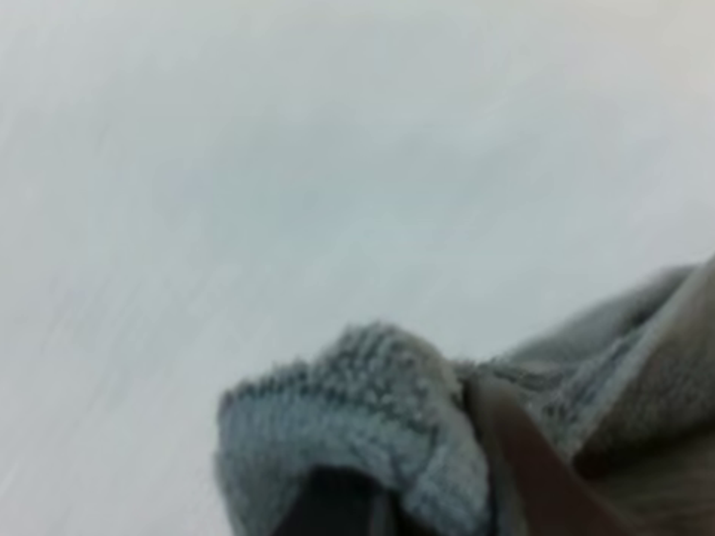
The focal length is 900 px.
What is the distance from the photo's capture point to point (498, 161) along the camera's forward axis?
1.401 ft

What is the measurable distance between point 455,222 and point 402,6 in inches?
5.19

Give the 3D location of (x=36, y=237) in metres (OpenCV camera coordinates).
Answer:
(-0.161, -0.015, 0.463)

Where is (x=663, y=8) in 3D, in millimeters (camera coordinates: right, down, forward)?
(150, -128, 442)

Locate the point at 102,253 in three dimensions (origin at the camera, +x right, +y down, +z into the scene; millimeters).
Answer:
(-126, -7, 452)

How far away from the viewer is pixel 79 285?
1.466ft

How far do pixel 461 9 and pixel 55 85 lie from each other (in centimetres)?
22.4

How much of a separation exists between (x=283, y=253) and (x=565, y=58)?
0.167 m

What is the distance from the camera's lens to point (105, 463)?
1.324 feet

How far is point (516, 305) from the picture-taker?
1.291 feet

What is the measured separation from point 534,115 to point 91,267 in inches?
8.95

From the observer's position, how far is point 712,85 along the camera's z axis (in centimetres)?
41.7

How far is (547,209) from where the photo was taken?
1.345 ft

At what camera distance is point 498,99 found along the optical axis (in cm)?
44.1

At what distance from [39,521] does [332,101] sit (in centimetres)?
24.0

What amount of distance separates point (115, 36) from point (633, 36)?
280mm

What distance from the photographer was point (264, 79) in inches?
18.87

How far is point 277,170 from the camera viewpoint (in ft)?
1.491
